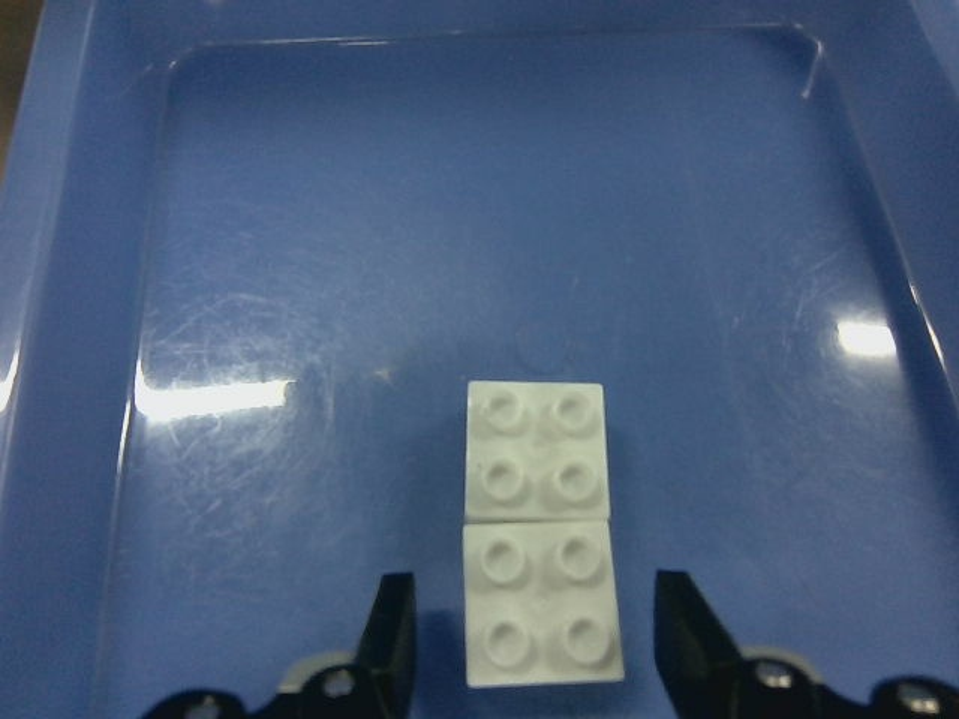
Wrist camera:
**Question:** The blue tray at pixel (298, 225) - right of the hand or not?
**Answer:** no

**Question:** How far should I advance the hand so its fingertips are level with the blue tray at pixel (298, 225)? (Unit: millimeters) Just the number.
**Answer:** 54

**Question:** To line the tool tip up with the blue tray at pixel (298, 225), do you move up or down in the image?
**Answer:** up

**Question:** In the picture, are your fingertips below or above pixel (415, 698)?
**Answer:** above

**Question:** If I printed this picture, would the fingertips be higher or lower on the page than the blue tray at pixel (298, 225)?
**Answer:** lower

